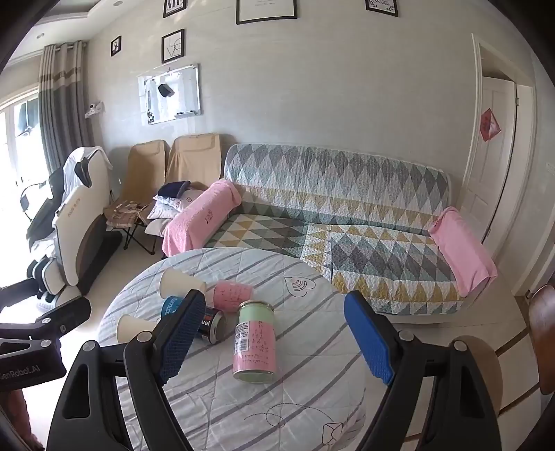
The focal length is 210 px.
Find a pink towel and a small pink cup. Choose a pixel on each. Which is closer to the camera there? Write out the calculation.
Pink towel: at (189, 230), depth ≈ 97.6 cm
Small pink cup: at (230, 295), depth ≈ 38.0 cm
Compare the depths: 38.0 < 97.6
Answer: small pink cup
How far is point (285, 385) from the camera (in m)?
0.285
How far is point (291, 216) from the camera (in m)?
1.388
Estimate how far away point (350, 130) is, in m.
1.254
